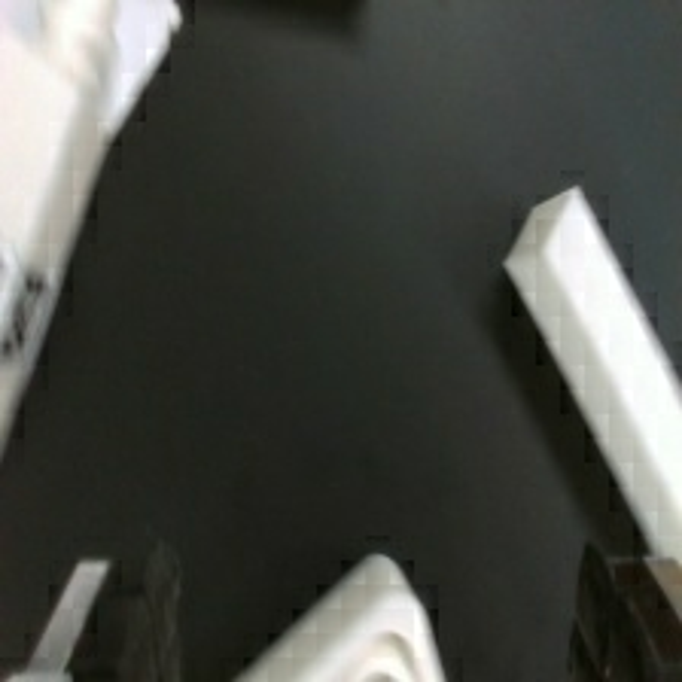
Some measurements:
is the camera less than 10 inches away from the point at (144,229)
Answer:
yes
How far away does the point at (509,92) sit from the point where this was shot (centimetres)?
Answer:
about 22.1 centimetres
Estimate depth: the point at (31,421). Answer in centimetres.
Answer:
about 18.9 centimetres
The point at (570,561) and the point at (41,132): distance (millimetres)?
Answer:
about 237 millimetres
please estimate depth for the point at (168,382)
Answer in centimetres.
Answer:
about 19.7 centimetres
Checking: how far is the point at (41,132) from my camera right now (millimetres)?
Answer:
about 162 millimetres
